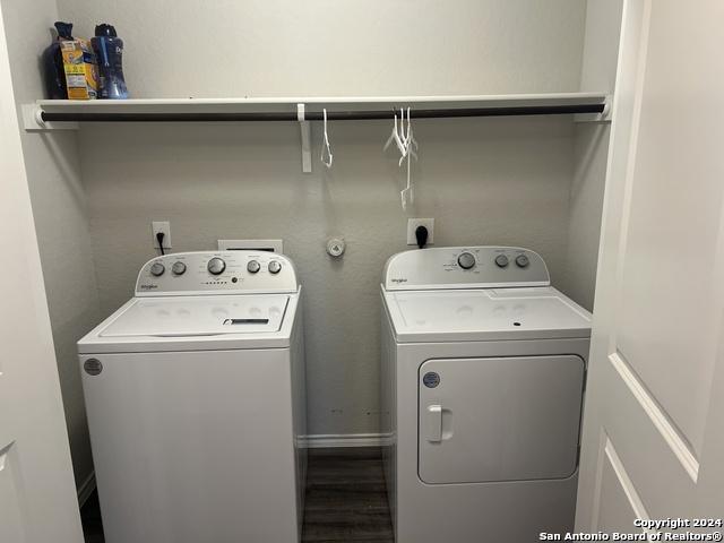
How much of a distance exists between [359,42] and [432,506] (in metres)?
1.71

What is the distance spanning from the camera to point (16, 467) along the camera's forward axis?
91cm

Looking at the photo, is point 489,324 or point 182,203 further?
point 182,203

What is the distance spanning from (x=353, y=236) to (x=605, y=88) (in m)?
1.10

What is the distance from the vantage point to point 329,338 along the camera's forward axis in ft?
7.30

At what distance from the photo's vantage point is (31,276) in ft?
3.05

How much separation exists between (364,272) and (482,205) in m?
0.58

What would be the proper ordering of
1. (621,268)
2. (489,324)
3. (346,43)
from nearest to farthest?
(621,268), (489,324), (346,43)

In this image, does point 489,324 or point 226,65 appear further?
point 226,65

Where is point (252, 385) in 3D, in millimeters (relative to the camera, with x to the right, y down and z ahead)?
(-328, 341, 1474)

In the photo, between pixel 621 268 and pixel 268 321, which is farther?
pixel 268 321

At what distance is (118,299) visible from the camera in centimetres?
214

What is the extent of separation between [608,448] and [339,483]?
4.48 feet

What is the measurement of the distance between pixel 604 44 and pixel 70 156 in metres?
2.05

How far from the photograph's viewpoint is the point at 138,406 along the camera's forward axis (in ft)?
4.83

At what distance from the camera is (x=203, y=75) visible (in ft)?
6.31

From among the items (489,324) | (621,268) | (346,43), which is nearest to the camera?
(621,268)

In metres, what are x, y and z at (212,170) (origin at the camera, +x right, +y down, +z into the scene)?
(-0.62, -0.42, 2.03)

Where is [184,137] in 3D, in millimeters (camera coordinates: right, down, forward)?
(-718, -544, 1991)

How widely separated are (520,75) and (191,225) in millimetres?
1478

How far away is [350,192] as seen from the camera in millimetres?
2062

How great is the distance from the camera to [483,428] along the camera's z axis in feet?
5.02

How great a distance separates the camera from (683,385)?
2.38 ft
